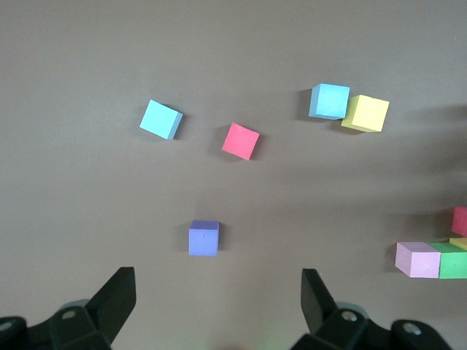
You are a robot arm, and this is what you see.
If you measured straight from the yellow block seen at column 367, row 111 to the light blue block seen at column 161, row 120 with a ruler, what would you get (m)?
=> 0.412 m.
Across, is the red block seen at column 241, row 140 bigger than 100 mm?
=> No.
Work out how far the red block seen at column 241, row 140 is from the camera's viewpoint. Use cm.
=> 57.0 cm.
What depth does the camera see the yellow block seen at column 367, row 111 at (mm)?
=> 562 mm.
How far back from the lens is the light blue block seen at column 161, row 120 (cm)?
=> 56.5 cm.
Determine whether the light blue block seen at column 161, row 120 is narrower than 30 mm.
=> No.
